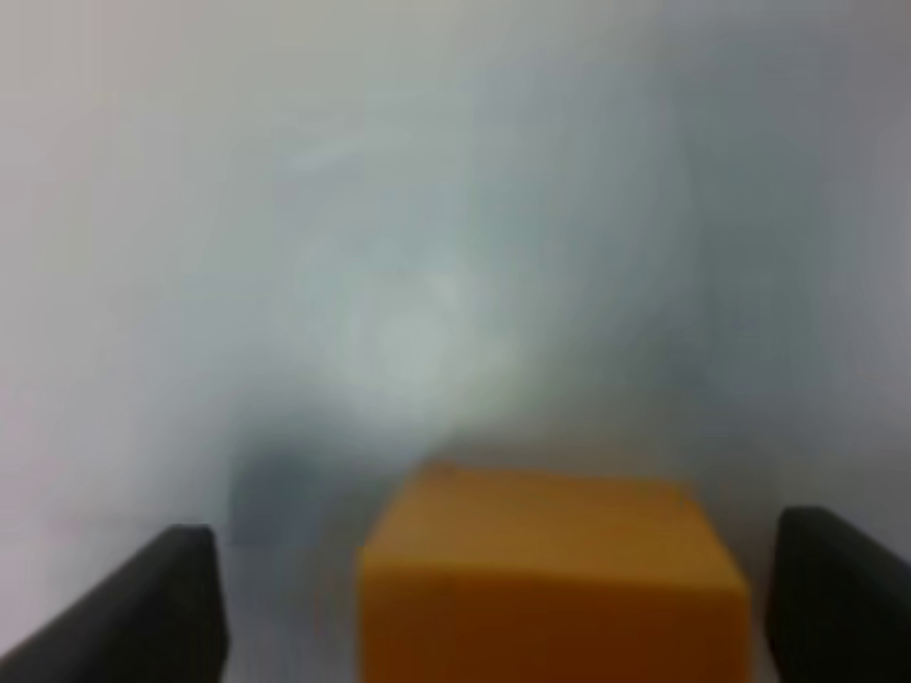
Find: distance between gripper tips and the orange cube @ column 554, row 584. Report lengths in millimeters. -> 30mm
